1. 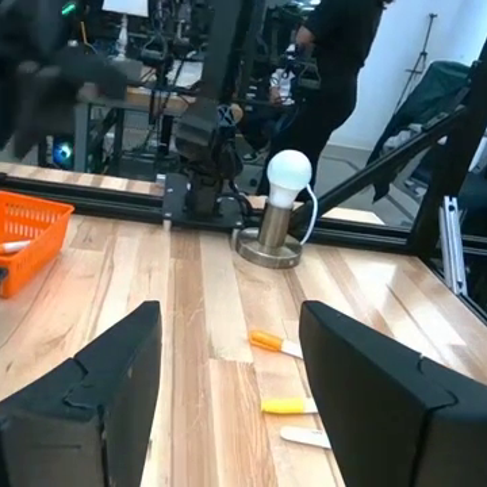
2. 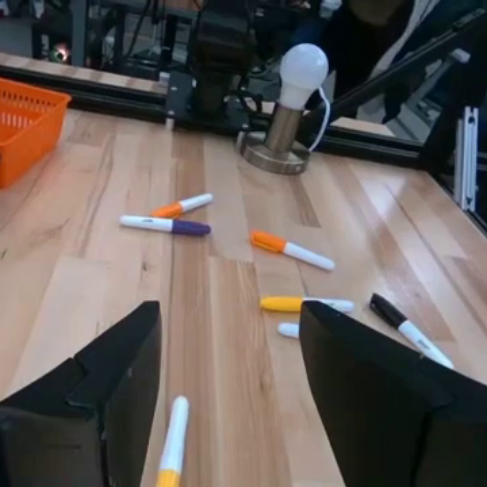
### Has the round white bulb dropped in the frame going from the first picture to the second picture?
no

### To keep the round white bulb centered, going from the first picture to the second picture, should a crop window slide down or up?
up

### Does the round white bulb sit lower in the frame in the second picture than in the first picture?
no

